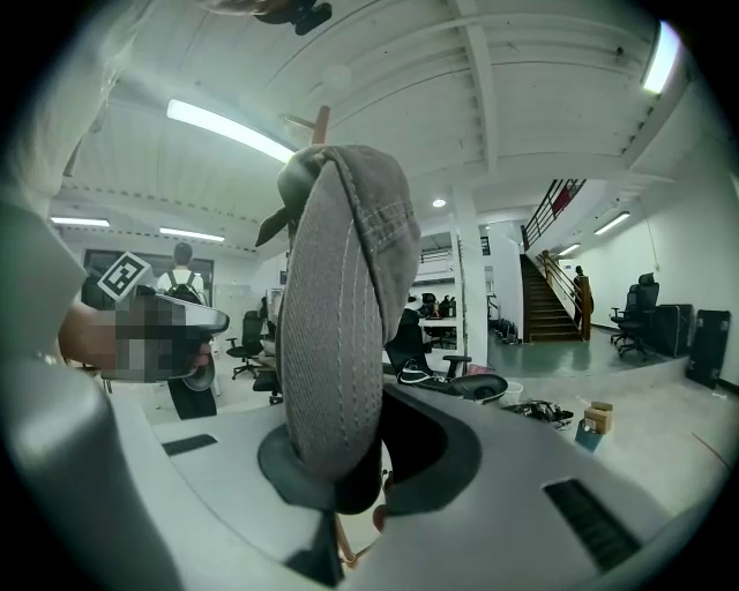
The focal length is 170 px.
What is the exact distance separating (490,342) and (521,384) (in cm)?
203.4

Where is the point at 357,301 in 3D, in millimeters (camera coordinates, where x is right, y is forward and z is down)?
(-7, 75, 1)

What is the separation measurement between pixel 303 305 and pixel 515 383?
2222 millimetres

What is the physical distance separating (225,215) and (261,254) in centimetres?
204.8

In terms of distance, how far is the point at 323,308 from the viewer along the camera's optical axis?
2.53 inches

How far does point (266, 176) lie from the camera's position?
1.796m

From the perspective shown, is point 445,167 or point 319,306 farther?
point 445,167

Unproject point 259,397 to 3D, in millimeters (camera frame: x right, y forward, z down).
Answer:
(-1609, 2004, 1392)

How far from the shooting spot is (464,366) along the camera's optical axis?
143.1 cm

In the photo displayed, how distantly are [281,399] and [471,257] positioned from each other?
2.699 metres

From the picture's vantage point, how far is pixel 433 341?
133.41 inches

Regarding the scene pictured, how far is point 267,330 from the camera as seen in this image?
487.2 centimetres

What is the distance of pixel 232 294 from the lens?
388.6cm

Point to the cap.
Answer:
[342, 312]

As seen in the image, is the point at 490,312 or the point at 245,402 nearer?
the point at 245,402

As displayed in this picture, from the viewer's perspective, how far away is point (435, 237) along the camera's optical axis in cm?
167.8

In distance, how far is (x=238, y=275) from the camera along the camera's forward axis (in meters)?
4.072
